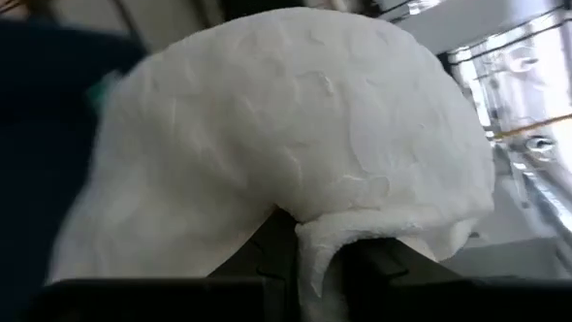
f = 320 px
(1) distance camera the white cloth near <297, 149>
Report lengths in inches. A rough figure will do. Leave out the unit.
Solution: 3
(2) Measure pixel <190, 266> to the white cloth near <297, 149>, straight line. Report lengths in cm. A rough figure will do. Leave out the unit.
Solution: 5
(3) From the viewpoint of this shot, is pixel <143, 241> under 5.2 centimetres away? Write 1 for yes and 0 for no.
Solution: 0
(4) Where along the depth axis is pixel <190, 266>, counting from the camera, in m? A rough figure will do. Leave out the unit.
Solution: 0.09
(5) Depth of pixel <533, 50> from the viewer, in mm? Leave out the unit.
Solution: 3225
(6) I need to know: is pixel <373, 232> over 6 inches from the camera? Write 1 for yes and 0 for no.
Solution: 0
